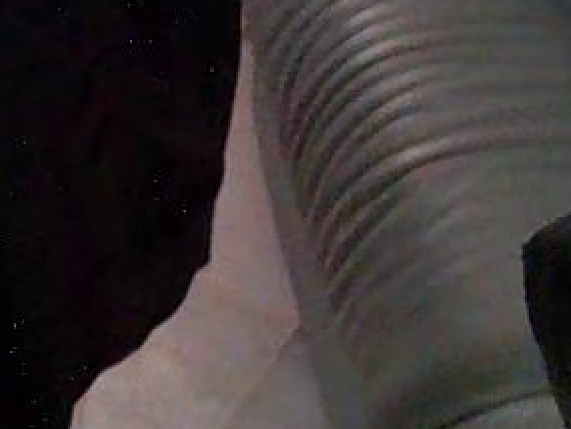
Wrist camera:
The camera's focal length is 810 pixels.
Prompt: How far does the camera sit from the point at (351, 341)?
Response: about 51.3 cm

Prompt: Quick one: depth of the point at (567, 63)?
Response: about 58.3 cm

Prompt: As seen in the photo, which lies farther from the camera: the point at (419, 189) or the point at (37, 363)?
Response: the point at (419, 189)

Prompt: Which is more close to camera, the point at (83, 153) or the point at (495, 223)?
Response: the point at (83, 153)

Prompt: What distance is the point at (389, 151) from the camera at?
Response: about 51.1 cm

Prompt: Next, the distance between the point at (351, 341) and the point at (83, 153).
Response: about 44.1 cm

